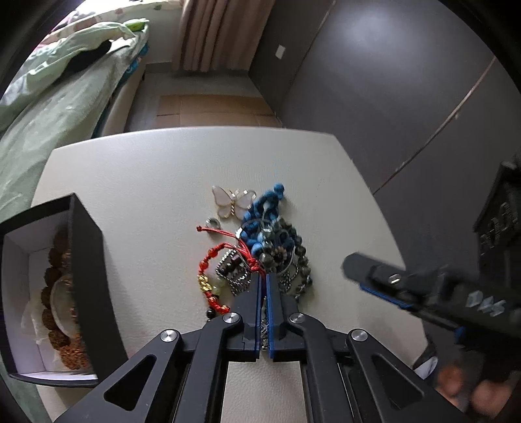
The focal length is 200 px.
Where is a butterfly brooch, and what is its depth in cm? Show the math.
Pixel: (236, 203)
Edge pixels: (215, 201), (250, 205)
Span in the image = sqrt((250 - 215)^2 + (205 - 201)^2) = 35 px
Real span ≈ 3.3 cm
Distance from the camera = focal length * real span / span in the image = 200 * 3.3 / 35 = 18.9 cm
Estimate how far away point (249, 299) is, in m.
0.095
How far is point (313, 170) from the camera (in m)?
0.238
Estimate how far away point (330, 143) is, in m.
0.281
